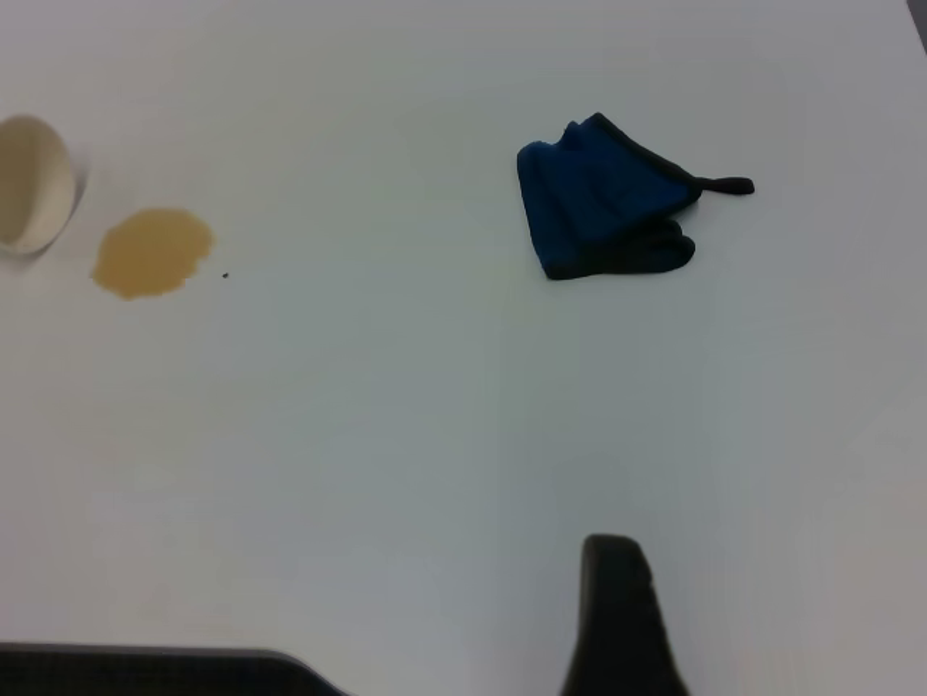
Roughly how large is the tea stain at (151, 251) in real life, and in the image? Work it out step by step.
Actual size ≈ 7.9 cm
Edge pixels: (114, 293), (187, 212)
Size in the image = √((187 - 114)² + (293 - 212)²) = 109 px
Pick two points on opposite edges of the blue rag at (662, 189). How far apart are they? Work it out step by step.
Actual size ≈ 16.1 cm
Edge pixels: (522, 200), (752, 183)
Size in the image = √((752 - 522)² + (200 - 183)²) = 231 px
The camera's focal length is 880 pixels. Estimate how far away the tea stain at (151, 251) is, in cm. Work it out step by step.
Distance = focal length · actual size / size in the image = 880 · 7.9 / 109 = 63.8 cm
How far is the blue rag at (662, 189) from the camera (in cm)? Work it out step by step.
Distance = focal length · actual size / size in the image = 880 · 16.1 / 231 = 61.3 cm
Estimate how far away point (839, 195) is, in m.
0.615
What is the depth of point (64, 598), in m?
0.481
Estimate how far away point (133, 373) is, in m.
0.559
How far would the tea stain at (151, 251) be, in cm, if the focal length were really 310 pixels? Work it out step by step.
Distance = focal length · actual size / size in the image = 310 · 7.9 / 109 = 22.5 cm
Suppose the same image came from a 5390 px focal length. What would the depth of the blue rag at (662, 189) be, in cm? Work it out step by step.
Distance = focal length · actual size / size in the image = 5390 · 16.1 / 231 = 375.7 cm
